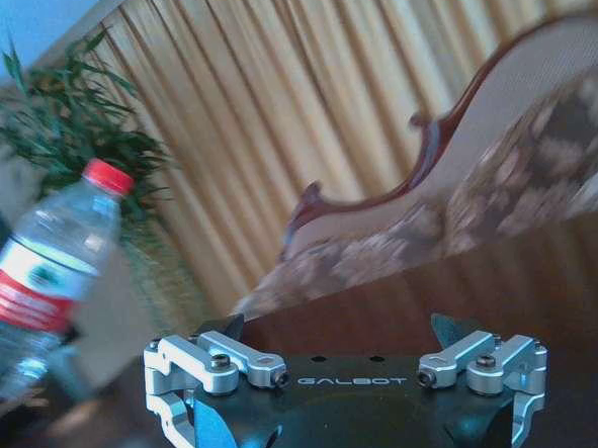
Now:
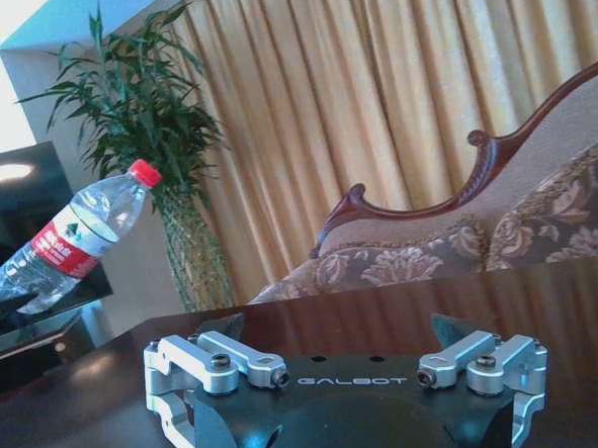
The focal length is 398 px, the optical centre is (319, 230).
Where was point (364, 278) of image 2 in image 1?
[337, 273]
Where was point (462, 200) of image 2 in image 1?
[414, 182]
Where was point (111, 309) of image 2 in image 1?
[89, 353]
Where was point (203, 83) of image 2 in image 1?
[139, 106]
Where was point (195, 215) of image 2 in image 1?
[157, 240]
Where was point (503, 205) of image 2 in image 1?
[452, 181]
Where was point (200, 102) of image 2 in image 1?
[140, 126]
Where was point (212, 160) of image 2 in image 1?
[163, 182]
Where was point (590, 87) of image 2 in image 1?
[511, 59]
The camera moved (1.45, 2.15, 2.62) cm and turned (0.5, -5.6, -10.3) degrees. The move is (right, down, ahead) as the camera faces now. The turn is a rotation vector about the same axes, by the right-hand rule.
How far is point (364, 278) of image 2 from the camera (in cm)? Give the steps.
Match in image 1: (337, 273)
Lens distortion: small
With the camera's turn undone = (337, 273) rotated by (-0.5, 5.6, 10.3) degrees = (368, 283)
Disparity in y = 283 - 278 = 5 px, too small to triangulate
Estimated depth ≈ 159.2 cm
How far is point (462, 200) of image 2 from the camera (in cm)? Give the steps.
Match in image 1: (414, 182)
Lens distortion: small
With the camera's turn undone = (414, 182) rotated by (-0.5, 5.6, 10.3) degrees = (463, 206)
Disparity in y = 206 - 200 = 6 px, too small to triangulate
Estimated depth ≈ 165.6 cm
